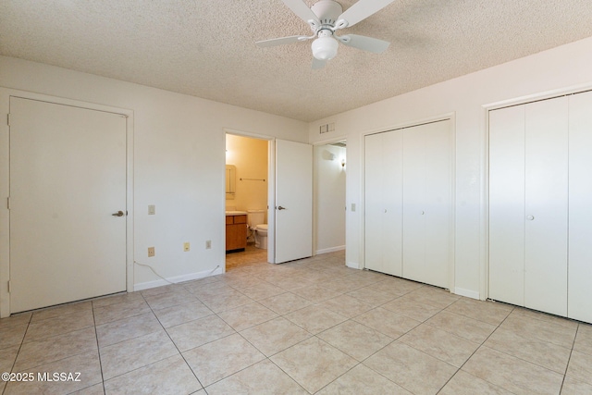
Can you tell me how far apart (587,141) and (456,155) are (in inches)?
39.3

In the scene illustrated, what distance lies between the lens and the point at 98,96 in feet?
9.49

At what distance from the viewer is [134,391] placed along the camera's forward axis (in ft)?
4.96

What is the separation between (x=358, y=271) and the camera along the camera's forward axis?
3916mm

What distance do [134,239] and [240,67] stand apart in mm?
2310

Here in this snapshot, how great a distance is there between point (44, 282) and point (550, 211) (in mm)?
4938

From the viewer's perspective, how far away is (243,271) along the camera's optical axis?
3883 millimetres

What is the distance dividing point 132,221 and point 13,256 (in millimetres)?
1010

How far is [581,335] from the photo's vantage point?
2109mm

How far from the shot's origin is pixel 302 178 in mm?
4586

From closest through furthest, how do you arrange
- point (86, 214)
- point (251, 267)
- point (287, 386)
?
point (287, 386) → point (86, 214) → point (251, 267)

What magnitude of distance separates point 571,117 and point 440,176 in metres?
1.18

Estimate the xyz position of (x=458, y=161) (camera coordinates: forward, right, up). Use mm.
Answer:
(2963, 1832, 407)

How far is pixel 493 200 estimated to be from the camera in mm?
2748

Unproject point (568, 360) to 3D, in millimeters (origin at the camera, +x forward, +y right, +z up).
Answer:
(1796, 1864, -1114)

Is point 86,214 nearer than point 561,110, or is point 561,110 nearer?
point 561,110

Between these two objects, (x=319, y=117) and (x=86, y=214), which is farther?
(x=319, y=117)

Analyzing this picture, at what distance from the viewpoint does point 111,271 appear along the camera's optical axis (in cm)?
297

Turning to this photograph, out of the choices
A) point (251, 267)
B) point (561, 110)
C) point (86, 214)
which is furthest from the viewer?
point (251, 267)

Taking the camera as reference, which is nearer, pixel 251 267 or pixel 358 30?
pixel 358 30

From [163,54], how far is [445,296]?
3.84 meters

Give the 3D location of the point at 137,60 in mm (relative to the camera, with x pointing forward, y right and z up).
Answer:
(2578, -1558, 1345)

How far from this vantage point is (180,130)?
344 centimetres
